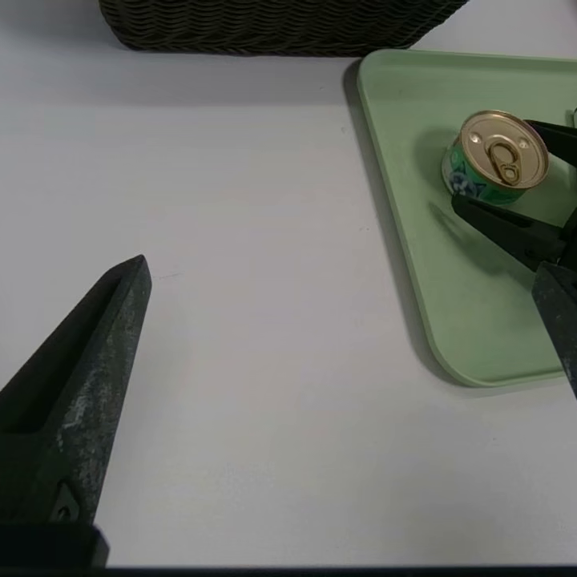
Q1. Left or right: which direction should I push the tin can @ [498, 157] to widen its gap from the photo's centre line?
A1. Right

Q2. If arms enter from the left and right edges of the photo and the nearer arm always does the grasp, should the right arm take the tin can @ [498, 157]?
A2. Yes

